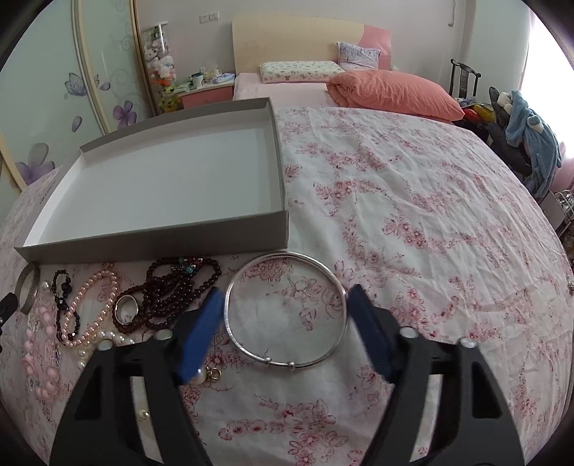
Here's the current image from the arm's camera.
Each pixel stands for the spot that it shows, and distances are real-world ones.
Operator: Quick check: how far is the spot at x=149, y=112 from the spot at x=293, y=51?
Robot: 145.7 centimeters
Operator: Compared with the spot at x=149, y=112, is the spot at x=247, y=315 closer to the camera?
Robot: yes
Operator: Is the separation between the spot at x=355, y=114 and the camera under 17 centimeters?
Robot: no
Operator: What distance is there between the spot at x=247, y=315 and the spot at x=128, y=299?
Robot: 8.5 centimeters
